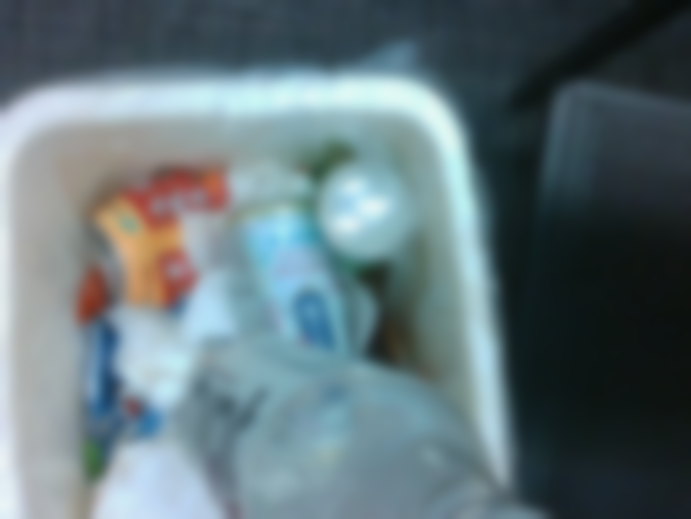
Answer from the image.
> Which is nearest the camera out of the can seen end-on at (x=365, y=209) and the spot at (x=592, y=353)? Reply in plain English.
Checking the can seen end-on at (x=365, y=209) against the spot at (x=592, y=353), the one with less depth is the can seen end-on at (x=365, y=209).
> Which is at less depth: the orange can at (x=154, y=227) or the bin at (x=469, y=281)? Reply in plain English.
In the comparison between the orange can at (x=154, y=227) and the bin at (x=469, y=281), the closer to the camera is the bin.
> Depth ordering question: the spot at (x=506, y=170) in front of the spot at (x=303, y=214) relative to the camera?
Nope
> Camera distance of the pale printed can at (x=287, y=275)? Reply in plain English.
From the lens, the pale printed can at (x=287, y=275) is about 39.7 cm away.
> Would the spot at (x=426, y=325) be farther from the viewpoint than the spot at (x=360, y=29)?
Nope
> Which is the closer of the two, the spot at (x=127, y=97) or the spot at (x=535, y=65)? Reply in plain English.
Between the spot at (x=127, y=97) and the spot at (x=535, y=65), the one more in the foreground is the spot at (x=127, y=97).
